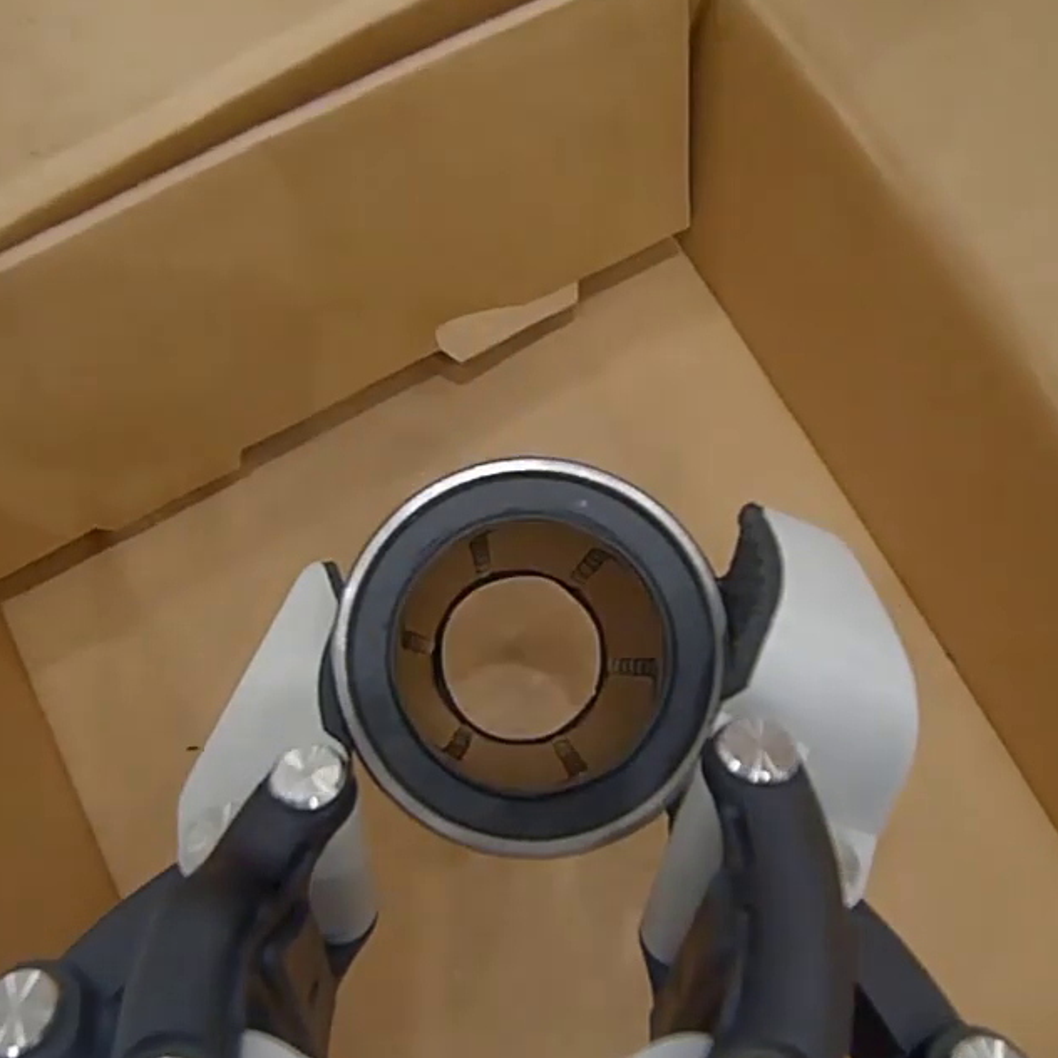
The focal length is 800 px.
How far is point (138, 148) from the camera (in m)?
0.146
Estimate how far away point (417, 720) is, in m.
0.106
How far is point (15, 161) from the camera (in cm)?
22.1
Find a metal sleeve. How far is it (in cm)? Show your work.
Location: (626, 760)
Edges: (454, 841), (601, 473)
Size in the image = √((601 − 454)² + (841 − 473)²) = 396 px
Physical size ≈ 5.2 cm
Distance = focal length × physical size / size in the image = 800 × 5.2 / 396 = 10.5 cm
